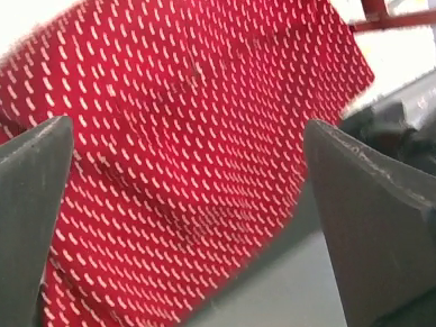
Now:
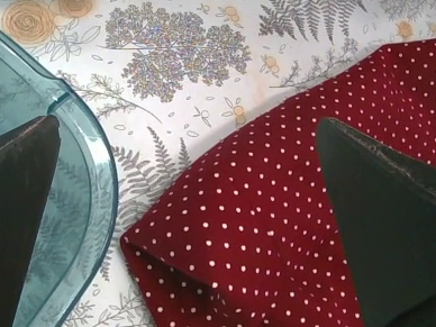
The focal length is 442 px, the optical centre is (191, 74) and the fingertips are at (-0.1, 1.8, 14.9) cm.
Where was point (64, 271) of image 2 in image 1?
out of view
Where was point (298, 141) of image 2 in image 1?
[146, 11]
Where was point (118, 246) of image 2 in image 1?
out of view
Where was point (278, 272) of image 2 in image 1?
[118, 123]
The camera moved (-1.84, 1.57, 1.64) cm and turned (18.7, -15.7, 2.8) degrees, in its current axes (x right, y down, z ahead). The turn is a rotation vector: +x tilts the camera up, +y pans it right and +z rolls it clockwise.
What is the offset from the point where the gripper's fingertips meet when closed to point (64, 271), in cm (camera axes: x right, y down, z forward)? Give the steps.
Same point in image 1: out of view, so can't triangulate
Depth ≈ 23.2 cm
Right of the camera = (x - centre x) · depth / focal length = (64 - 191) · 23.2 / 442 = -6.7 cm
Down from the camera = (y - centre y) · depth / focal length = (271 - 74) · 23.2 / 442 = 10.3 cm
From the fingertips = (right, down, depth) - fingertips = (-6.7, 10.3, 23.2) - (-0.1, 1.8, 14.9) = (-6.6, 8.5, 8.3) cm
Between the fingers? no
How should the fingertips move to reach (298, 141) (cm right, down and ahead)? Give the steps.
Same point in image 1: (146, 11)
Lens distortion: small
Corrected for the turn = (146, 11) rotated by (-18.7, 15.7, -2.8) degrees = (270, 157)
Shift in x = 270 - 298 = -28 px
Pixels from centre = 270 - 191 = 79 px
Depth = (focal length · move right - pixels from centre · move ahead) / shift = (442 · (-1.84) - 79 · 1.64) / (-28) = (-813.28 - 129.56) / (-28) = -942.84 / (-28) = 33.7 cm
Right of the camera = (x - centre x) · depth / focal length = (298 - 191) · 33.7 / 442 = 8.2 cm
Down from the camera = (y - centre y) · depth / focal length = (141 - 74) · 33.7 / 442 = 5.1 cm
From the fingertips = (right, down, depth) - fingertips = (8.2, 5.1, 33.7) - (-0.1, 1.8, 14.9) = (8.3, 3.3, 18.8) cm
Between the fingers? no
